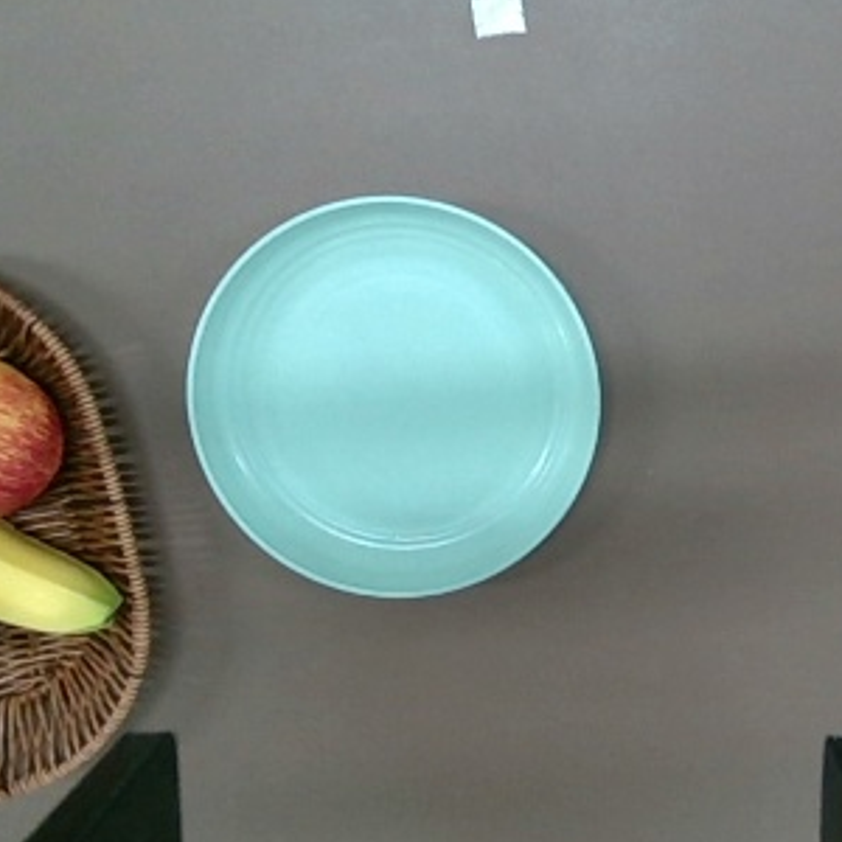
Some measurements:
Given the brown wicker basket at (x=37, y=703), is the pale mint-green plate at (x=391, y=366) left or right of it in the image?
Right
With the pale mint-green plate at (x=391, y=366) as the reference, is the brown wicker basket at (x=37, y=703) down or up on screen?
Down
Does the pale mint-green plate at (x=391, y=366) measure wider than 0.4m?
No
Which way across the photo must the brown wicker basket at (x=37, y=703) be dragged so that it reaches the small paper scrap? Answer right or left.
Right
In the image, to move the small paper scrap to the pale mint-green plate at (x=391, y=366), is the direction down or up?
Down
